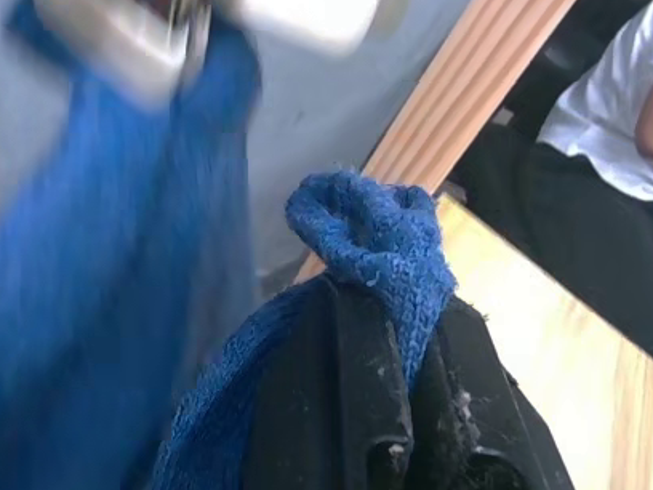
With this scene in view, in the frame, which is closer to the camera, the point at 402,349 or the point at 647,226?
the point at 402,349

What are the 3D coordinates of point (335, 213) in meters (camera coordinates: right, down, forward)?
(0.001, -0.005, 0.098)

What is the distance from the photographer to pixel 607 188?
0.949 m

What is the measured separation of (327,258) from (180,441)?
3.3cm

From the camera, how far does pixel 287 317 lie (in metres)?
0.089

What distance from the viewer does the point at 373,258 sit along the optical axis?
0.081m

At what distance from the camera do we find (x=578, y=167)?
964mm

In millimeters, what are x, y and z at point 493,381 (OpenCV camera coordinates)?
(19, 15, 70)

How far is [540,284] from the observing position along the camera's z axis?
1.605ft

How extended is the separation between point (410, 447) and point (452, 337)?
0.057 ft

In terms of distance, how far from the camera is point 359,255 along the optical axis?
0.082 m

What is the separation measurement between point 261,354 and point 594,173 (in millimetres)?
979

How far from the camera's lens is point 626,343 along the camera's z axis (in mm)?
464

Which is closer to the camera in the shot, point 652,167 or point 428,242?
point 428,242

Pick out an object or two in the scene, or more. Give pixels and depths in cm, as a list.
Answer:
- royal blue sock (364, 221): 9.1 cm

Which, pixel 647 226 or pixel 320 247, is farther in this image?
pixel 647 226

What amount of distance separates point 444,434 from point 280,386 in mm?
19

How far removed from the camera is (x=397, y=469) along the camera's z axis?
0.062 m
